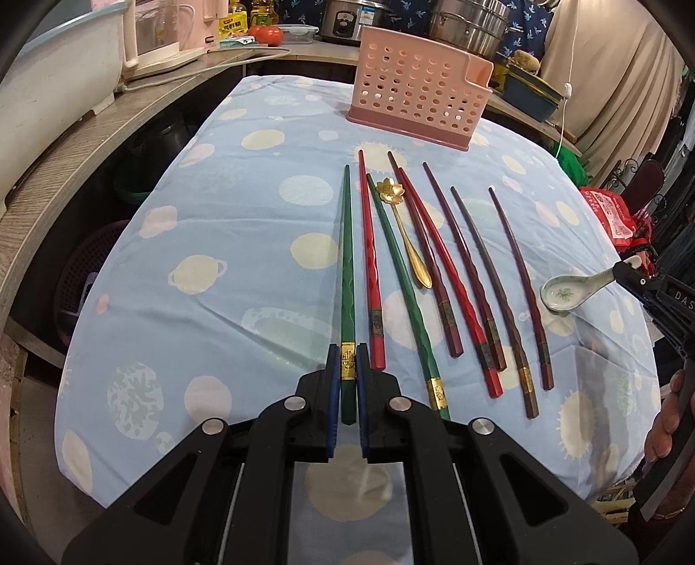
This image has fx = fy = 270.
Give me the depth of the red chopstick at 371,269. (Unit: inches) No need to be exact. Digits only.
7

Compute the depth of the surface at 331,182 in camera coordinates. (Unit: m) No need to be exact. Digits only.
0.24

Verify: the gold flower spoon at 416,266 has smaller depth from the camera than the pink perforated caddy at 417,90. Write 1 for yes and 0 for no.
1

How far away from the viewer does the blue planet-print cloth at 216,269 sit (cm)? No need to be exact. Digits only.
18

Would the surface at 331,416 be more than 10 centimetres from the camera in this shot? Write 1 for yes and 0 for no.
0

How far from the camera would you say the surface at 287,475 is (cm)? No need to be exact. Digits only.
5

